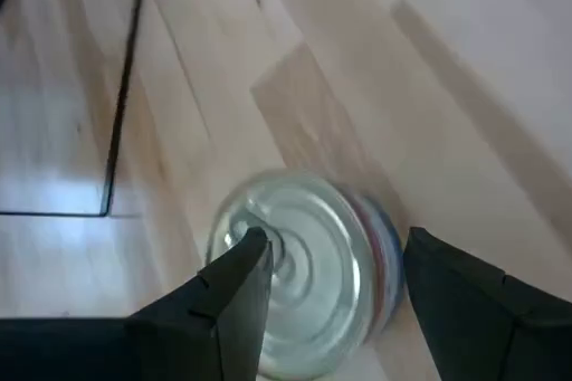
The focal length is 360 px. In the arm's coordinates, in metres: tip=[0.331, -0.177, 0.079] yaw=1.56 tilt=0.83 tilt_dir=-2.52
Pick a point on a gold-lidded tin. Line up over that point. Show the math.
Gold-lidded tin: at (306, 273)
Where the gripper would land: (375, 255)
Offset right in the picture ~ -0.028 m
Offset up in the picture ~ -0.005 m
Picture right, in the arm's axes = (cos(yaw), sin(yaw)) = (cos(1.56), sin(1.56)) = (0.011, 1.000)
Picture up, in the arm's axes = (-sin(yaw), cos(yaw)) = (-1.000, 0.011)
Move = offset right * picture right + offset up * picture up = -0.028 * (0.011, 1.000) + (-0.005) * (-1.000, 0.011) = (0.005, -0.028) m
New position = tip + move = (0.331, -0.177) + (0.005, -0.028) = (0.336, -0.205) m
Length of the move = sqrt(0.005**2 + (-0.028)**2) = 0.028 m
Lined up before moving (within 0.02 m)? 0.028 >= 0.02, so no
